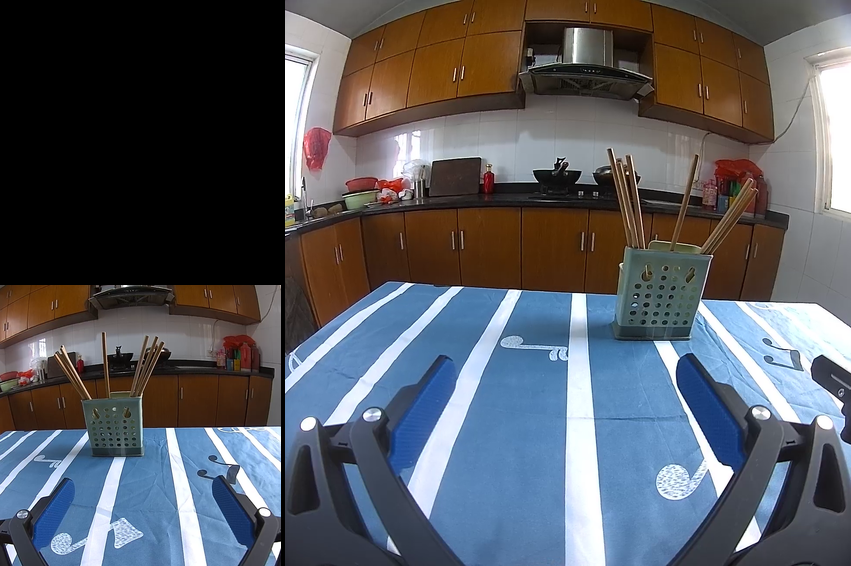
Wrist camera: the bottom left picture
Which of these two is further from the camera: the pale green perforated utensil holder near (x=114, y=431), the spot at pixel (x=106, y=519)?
the pale green perforated utensil holder near (x=114, y=431)
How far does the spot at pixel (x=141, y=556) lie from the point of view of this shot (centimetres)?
15.9 centimetres
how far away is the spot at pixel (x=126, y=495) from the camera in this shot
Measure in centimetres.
26.8 centimetres
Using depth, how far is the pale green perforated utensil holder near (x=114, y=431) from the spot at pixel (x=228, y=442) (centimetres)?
32.3 centimetres
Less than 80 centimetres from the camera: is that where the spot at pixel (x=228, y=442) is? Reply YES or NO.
YES
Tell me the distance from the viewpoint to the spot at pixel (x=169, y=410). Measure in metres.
1.565 metres
